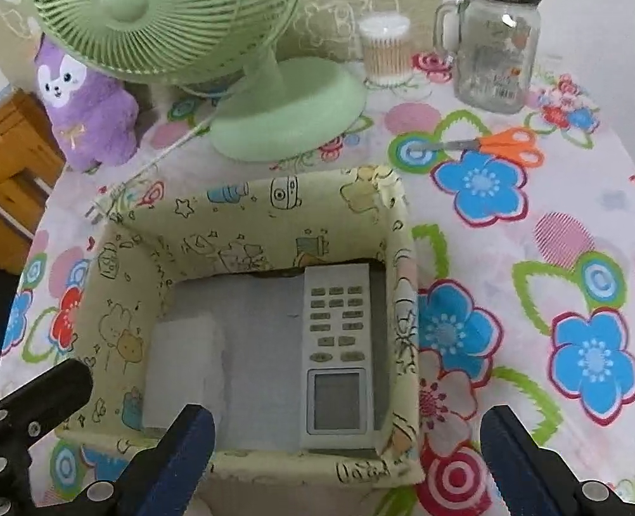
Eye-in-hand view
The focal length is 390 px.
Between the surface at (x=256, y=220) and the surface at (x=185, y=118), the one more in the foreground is the surface at (x=256, y=220).
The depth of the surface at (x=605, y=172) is 11.4 inches.
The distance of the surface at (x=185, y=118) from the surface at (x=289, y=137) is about 7.0 inches.
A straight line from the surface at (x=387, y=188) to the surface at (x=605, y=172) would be 9.9 inches long.
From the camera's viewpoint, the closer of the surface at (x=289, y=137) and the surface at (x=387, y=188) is the surface at (x=387, y=188).
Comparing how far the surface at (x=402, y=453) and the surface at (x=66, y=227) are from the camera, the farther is the surface at (x=66, y=227).
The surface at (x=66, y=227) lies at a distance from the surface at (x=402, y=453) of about 18.1 inches.
